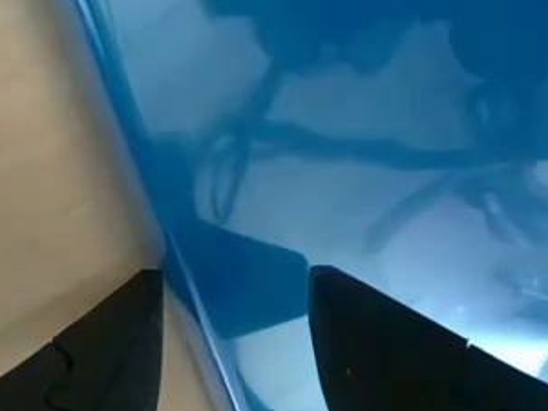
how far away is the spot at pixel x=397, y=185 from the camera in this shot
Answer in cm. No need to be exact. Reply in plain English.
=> From where the picture was taken, the spot at pixel x=397, y=185 is about 14cm away.
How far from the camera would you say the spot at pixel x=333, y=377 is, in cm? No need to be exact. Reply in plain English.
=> In this image, the depth of the spot at pixel x=333, y=377 is roughly 9cm.
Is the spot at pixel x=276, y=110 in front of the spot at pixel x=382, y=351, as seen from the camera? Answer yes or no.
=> No
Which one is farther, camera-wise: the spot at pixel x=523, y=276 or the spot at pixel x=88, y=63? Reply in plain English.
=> Of the spot at pixel x=523, y=276 and the spot at pixel x=88, y=63, the one sitting further away is the spot at pixel x=523, y=276.
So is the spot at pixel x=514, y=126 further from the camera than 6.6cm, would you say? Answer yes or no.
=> Yes
